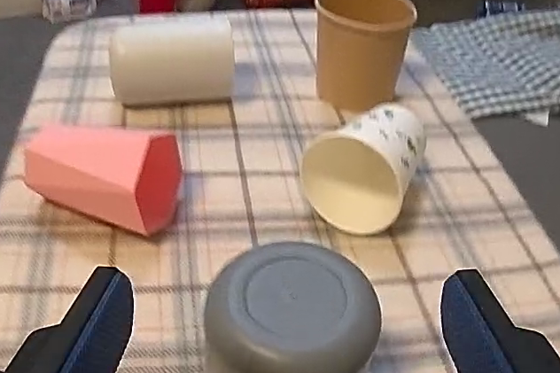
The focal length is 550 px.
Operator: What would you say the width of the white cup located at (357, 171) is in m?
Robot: 0.068
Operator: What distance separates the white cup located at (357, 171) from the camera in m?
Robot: 0.348
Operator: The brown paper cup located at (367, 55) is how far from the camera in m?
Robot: 0.442
